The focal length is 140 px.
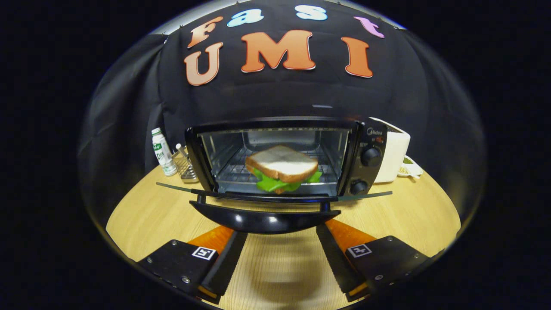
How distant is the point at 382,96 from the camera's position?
0.483 meters

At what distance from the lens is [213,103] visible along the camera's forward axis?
62.7cm

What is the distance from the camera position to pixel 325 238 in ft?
0.348

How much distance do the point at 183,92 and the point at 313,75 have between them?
2.421 ft

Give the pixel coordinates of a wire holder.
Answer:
(186, 165)

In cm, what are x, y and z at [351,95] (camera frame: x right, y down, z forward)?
(32.7, -34.3, 51.9)

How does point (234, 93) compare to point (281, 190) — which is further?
point (234, 93)

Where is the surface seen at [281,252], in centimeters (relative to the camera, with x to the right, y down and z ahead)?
(0.2, 16.7, 17.9)

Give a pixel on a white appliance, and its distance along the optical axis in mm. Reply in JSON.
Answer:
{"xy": [394, 155], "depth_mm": 247}

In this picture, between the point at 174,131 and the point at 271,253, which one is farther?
the point at 174,131

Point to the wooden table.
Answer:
(142,215)

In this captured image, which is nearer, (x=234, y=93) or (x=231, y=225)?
(x=231, y=225)

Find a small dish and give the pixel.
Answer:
[411, 168]

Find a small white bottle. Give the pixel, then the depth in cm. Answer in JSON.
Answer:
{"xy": [162, 151], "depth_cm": 33.7}

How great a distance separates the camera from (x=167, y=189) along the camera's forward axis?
1.052 ft

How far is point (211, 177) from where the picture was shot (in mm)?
241

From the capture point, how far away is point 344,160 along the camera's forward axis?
0.204 m

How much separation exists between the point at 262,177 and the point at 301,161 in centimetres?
6.6

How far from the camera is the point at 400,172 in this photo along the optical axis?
0.300m

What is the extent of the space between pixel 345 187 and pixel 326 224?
0.398ft

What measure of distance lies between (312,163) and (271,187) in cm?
7.4

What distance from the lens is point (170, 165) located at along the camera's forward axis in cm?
37.1

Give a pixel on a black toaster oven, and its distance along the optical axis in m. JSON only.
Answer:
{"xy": [366, 141], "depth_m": 0.170}
